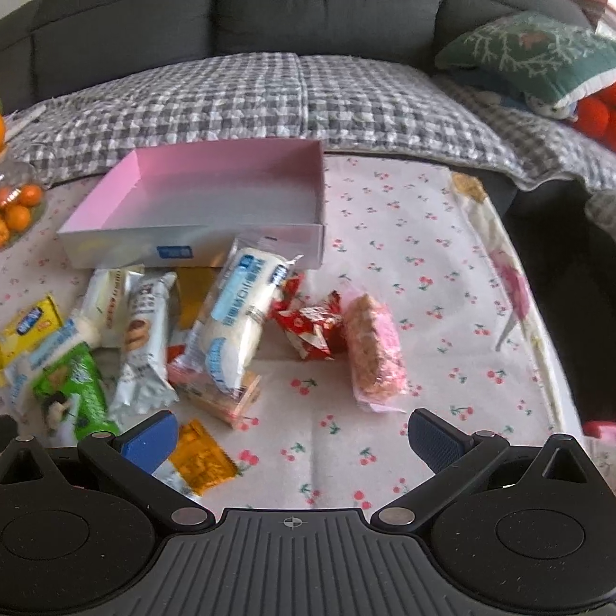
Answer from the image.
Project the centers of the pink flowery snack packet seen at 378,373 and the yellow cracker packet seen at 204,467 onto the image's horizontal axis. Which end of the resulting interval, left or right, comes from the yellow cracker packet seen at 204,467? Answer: Left
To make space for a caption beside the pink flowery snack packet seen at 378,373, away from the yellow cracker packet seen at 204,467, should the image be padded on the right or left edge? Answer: Right
